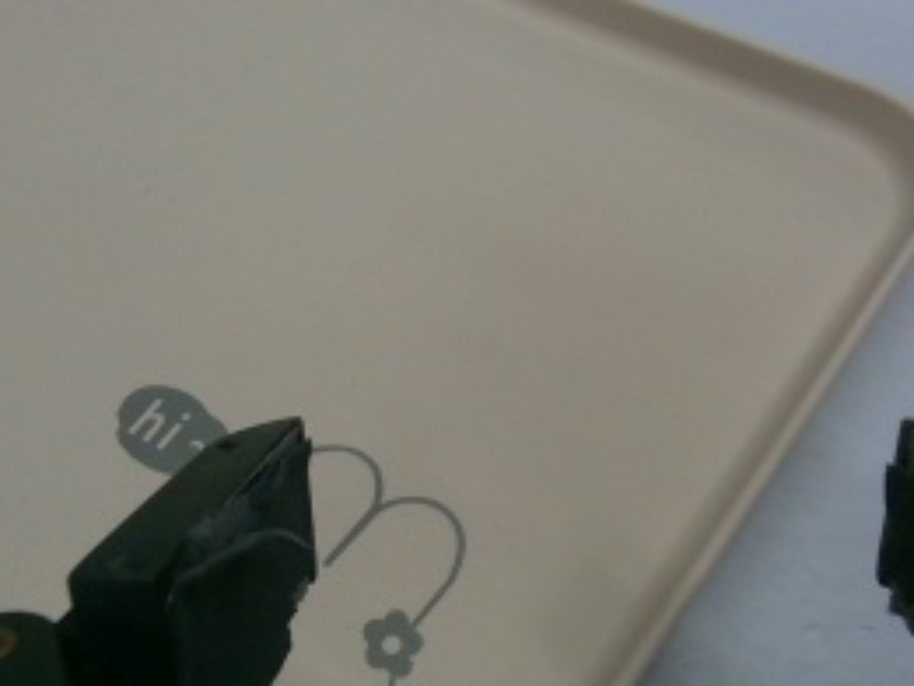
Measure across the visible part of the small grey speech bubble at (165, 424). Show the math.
True size ≈ 1.8 cm
Edge pixels: (135, 456), (194, 396)
Size in the image = √((194 - 135)² + (456 - 396)²) = 84 px
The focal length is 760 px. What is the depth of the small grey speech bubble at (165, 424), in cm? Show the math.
Distance from the camera = focal length · true size / size in the image = 760 · 1.8 / 84 = 16.3 cm
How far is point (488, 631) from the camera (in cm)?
14.8
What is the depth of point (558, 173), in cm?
21.1
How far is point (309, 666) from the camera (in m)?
0.146
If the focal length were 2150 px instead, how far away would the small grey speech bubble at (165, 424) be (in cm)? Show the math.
Distance from the camera = focal length · true size / size in the image = 2150 · 1.8 / 84 = 46.1 cm
